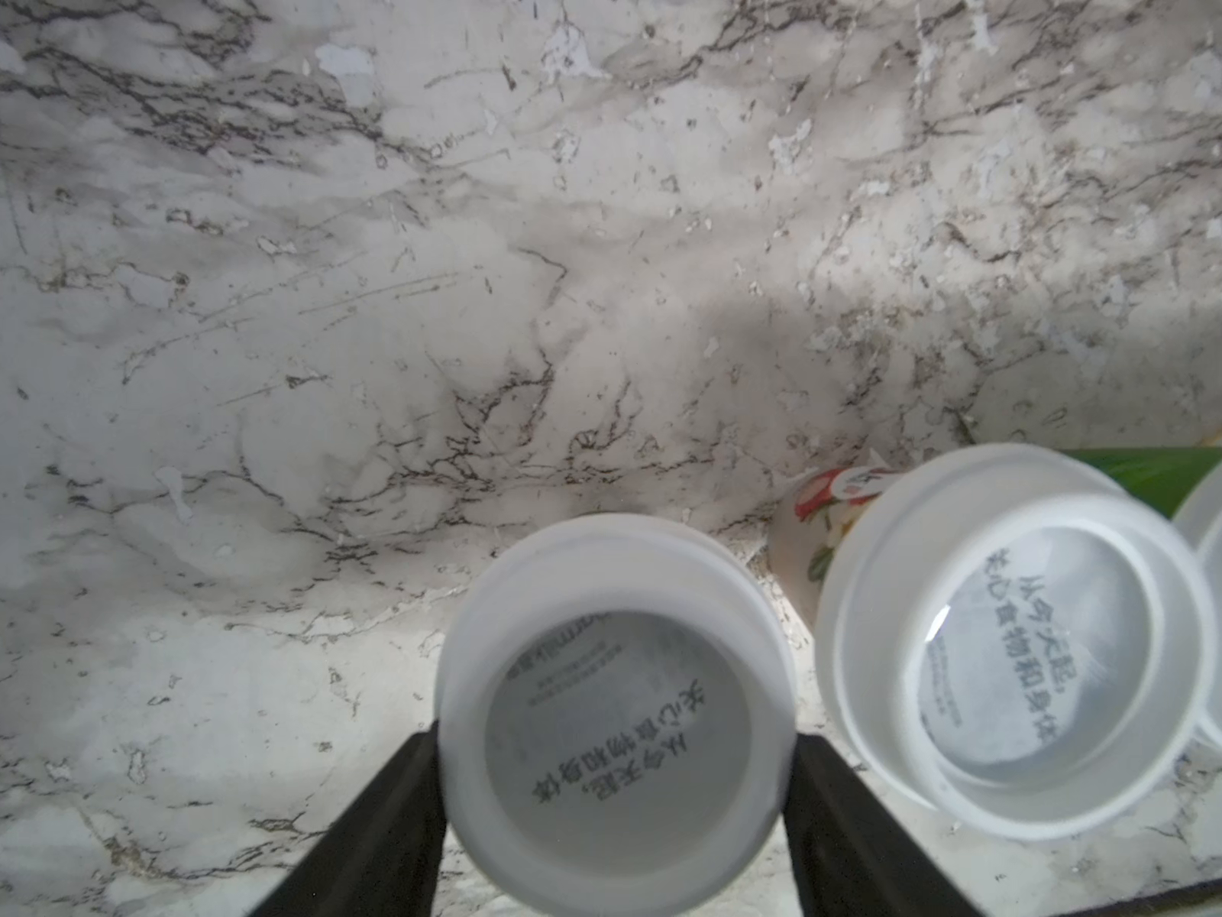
Input: To grasp the yogurt jar at (999, 597), what opening width is needed?
a: 12.1 centimeters
b: 6.8 centimeters
Output: b
